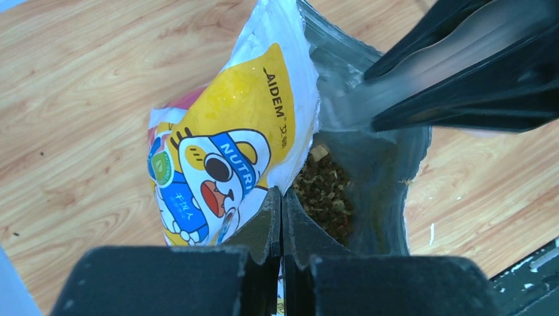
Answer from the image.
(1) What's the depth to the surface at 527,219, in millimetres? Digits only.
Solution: 455
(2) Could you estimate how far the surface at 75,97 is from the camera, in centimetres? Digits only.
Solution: 40.7
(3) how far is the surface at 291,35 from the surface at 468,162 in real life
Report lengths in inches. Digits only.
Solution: 16.0
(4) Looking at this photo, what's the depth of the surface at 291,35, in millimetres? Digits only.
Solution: 173
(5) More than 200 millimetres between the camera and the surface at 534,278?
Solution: yes
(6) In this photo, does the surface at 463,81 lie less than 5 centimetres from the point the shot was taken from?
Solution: no
